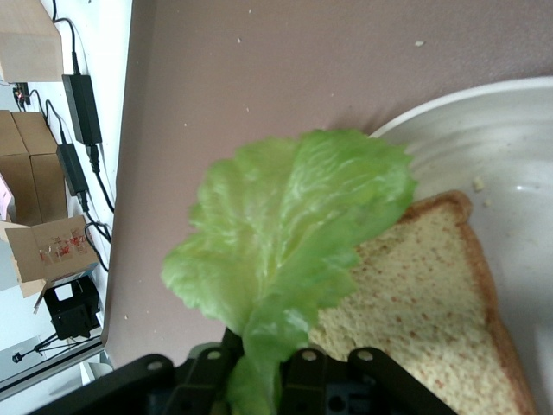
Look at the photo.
Query: What's the camera depth reading for the spot at pixel column 282, row 243? (Unit: cm) Return JSON.
Result: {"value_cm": 13}
Query: Find the depth of the spot at pixel column 256, row 156. (Unit: cm) Return JSON.
Result: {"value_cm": 16}
Query: Straight-line distance, the spot at pixel column 256, row 156 to the spot at pixel column 282, row 243? (Unit: cm) Return JSON.
Result: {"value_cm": 5}
Query: Tell me the distance from the viewpoint to the spot at pixel column 135, row 386. (Unit: cm) Return JSON.
Result: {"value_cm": 10}
Query: Which is nearer to the camera, would you say: the spot at pixel column 191, row 335 or the spot at pixel column 345, row 286? Return JSON.
Result: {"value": "spot at pixel column 345, row 286"}
